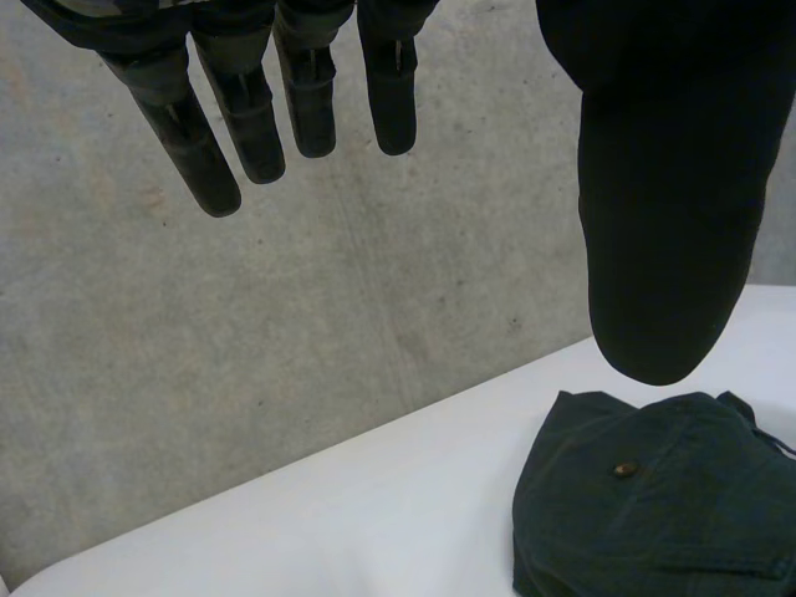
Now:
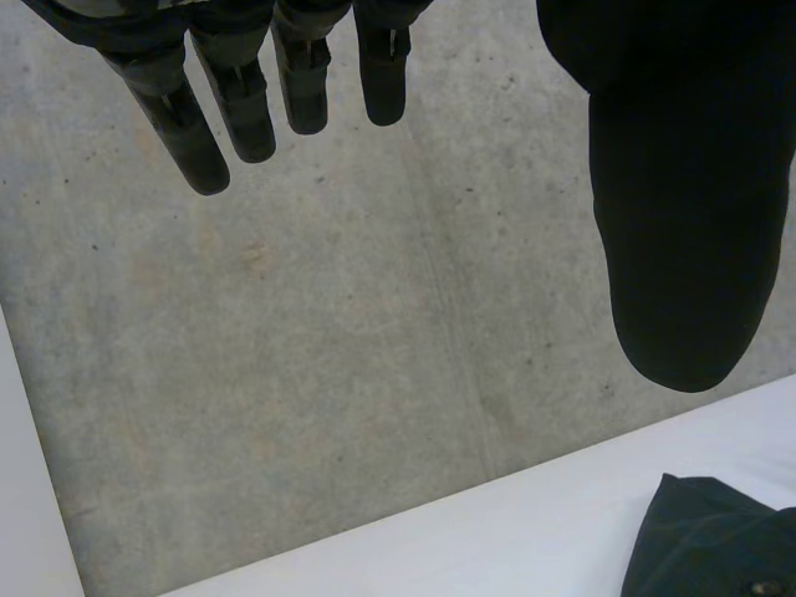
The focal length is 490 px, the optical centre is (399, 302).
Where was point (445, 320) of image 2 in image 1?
[359, 261]
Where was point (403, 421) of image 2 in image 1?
[322, 362]
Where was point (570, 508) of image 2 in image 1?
[479, 430]
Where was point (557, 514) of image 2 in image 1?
[468, 436]
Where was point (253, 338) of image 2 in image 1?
[159, 288]
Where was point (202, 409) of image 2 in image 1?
[109, 364]
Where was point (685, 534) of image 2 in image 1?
[570, 436]
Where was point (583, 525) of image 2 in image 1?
[490, 443]
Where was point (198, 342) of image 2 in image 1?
[98, 294]
